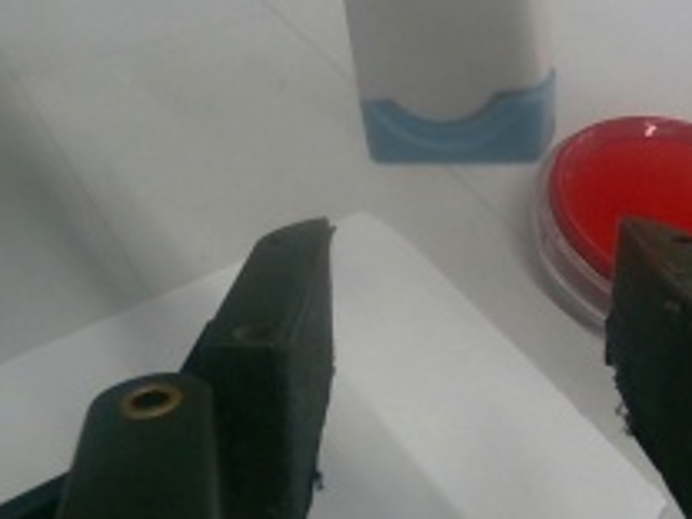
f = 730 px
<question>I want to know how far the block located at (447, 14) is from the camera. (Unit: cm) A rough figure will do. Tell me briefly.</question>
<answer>Maybe 9 cm.</answer>
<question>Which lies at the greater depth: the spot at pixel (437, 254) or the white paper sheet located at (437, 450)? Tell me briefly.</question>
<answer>The spot at pixel (437, 254), I'd say.</answer>
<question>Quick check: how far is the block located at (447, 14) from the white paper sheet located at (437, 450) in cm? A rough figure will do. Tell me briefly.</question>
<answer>Straight line: 9 cm.</answer>
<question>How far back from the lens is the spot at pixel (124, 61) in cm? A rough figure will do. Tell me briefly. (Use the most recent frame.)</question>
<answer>Depth: 24 cm.</answer>
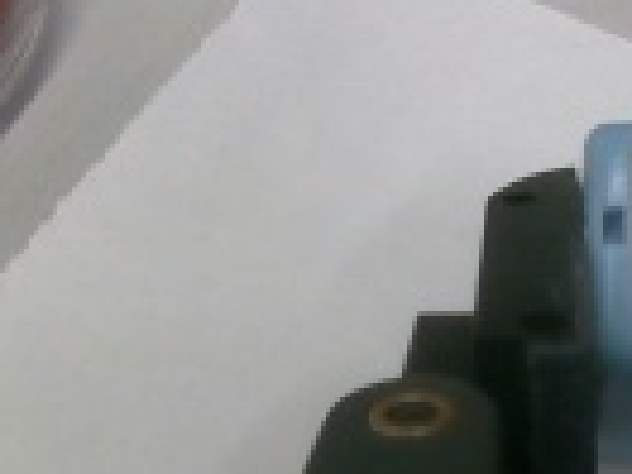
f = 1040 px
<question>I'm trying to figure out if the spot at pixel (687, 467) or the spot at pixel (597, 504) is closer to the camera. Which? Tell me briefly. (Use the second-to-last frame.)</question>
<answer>Closer: the spot at pixel (687, 467)</answer>
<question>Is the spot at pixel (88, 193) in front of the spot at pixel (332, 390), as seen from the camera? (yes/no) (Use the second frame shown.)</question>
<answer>no</answer>
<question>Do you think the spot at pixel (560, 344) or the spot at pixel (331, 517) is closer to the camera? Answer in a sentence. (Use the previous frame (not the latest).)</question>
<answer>It's the spot at pixel (331, 517).</answer>
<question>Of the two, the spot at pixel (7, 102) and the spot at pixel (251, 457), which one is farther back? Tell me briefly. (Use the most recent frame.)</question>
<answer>The spot at pixel (7, 102), I'd say.</answer>
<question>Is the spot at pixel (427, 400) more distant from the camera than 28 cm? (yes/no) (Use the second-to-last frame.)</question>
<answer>no</answer>
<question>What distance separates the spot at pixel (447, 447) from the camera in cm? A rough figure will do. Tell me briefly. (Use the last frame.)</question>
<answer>Estimated at 7 cm.</answer>
